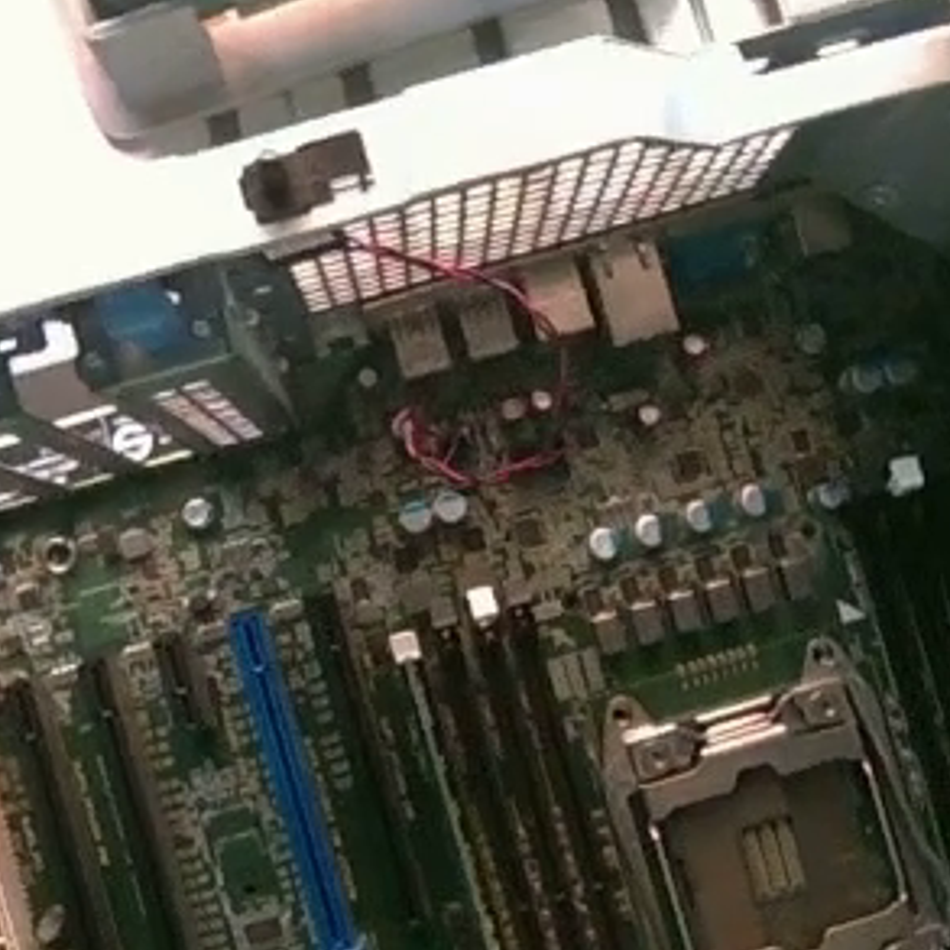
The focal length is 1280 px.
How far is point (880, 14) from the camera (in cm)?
21.2
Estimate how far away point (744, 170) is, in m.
0.293
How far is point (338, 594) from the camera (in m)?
0.341
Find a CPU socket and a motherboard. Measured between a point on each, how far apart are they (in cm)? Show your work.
CPU socket: at (776, 864), depth ≈ 33.7 cm
Motherboard: at (591, 708), depth ≈ 34.0 cm
Difference in the image plane ≈ 6.4 cm
Depth difference = 34.0 − 33.7 = 0.3 cm
Straight-line distance = √(difference in the image plane² + depth difference²) = √(6.4² + 0.3²) = 6.4 cm
